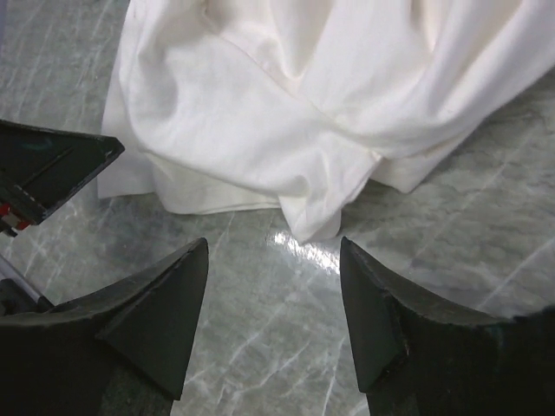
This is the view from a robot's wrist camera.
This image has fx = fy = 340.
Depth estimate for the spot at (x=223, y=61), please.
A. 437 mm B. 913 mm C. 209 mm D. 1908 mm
C.
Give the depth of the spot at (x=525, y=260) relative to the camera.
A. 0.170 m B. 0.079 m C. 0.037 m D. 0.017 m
A.
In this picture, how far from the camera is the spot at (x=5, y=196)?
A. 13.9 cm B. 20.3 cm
B.
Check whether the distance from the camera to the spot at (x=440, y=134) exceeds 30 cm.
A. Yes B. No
B.
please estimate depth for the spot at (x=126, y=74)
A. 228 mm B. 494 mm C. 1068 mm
A.
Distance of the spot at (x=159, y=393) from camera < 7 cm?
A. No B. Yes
A.
